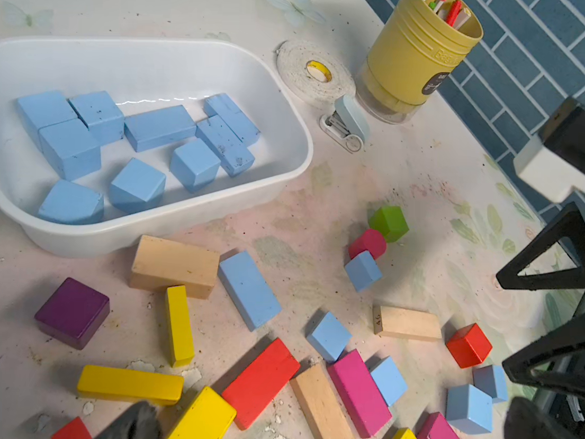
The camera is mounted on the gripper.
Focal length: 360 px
Prompt: Would a ruler show the purple cube at pixel (x=71, y=316) as wider than 1 centimetre? True or false?
Response: True

Prompt: Compare the purple cube at pixel (x=71, y=316) with the blue cube at pixel (x=71, y=149): which one is closer to the camera?
Response: The purple cube

Prompt: Measure the blue cube at pixel (x=71, y=149) to the purple cube at pixel (x=71, y=316), straight line.
Response: Around 12.1 centimetres

